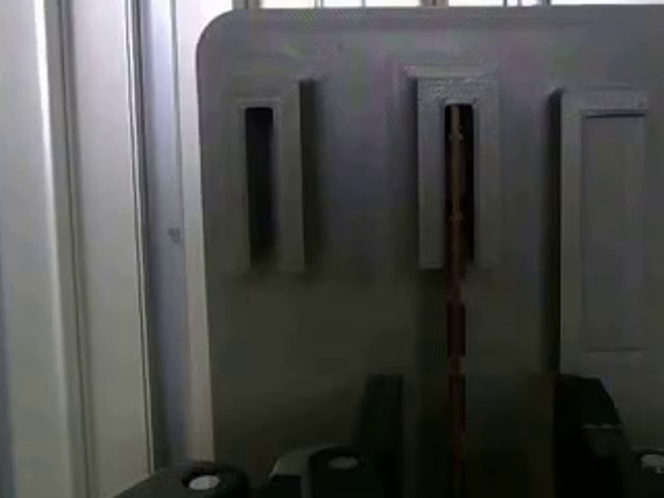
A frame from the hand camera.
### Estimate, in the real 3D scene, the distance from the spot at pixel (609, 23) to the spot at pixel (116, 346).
~12.6 cm.

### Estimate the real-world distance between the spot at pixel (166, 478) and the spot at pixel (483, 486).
~8.3 cm.

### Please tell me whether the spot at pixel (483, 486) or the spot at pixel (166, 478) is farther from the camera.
The spot at pixel (483, 486).

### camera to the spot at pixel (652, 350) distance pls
~17.0 cm.

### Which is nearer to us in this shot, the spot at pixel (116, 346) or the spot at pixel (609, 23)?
The spot at pixel (609, 23).

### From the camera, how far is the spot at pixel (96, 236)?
~18.3 cm.

